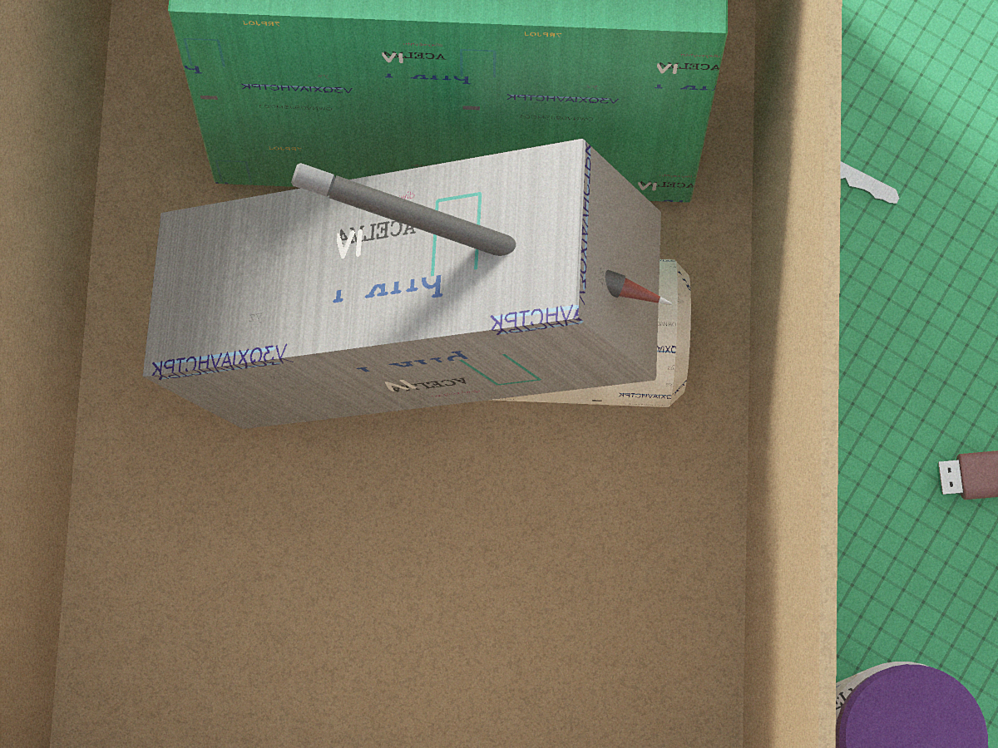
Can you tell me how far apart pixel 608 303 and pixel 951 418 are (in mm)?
221

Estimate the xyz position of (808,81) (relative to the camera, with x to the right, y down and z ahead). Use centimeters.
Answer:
(11.2, -10.6, 78.0)

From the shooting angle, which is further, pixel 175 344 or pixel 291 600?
pixel 291 600

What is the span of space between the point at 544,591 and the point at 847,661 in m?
0.131

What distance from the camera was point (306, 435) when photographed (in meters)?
0.932

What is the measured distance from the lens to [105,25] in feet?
3.149

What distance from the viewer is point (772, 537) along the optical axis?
2.733ft

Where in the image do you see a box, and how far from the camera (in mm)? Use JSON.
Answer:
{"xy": [407, 295], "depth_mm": 800}

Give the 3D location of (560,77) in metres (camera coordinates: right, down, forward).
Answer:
(0.024, -0.115, 0.842)

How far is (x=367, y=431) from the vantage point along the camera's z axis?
0.932 meters

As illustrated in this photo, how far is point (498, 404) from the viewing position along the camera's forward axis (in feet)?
3.066

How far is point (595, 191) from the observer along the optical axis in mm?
788

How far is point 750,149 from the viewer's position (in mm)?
959

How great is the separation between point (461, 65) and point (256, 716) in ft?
0.938

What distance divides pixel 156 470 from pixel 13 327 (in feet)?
0.453

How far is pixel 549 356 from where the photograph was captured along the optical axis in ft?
2.630

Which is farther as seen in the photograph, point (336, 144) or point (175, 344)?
point (336, 144)

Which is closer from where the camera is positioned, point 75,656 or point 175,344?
point 175,344
